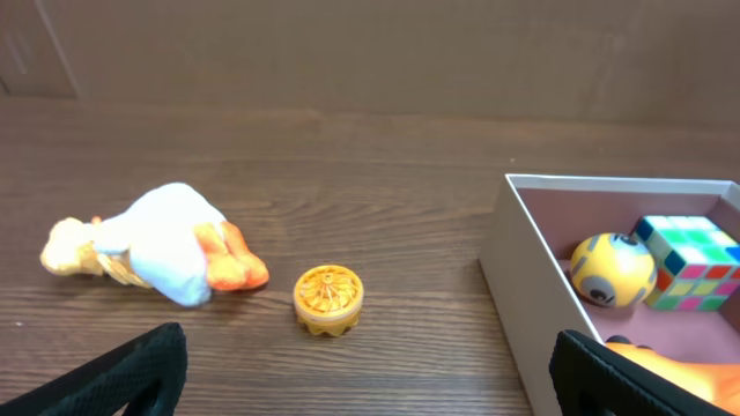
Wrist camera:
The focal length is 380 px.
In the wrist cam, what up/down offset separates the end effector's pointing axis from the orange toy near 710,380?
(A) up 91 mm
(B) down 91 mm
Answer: (B)
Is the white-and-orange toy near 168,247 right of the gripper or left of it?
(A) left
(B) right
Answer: (A)
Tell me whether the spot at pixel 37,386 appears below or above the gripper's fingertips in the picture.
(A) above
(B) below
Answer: (B)
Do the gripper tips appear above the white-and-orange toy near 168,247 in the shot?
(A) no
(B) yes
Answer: (A)
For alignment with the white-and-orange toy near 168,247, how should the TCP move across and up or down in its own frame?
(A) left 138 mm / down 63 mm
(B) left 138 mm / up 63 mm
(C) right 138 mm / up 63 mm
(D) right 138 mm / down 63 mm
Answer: (A)
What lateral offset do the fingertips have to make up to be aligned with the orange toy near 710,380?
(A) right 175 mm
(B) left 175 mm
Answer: (A)
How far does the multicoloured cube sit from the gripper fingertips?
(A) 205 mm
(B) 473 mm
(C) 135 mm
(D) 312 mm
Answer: (D)
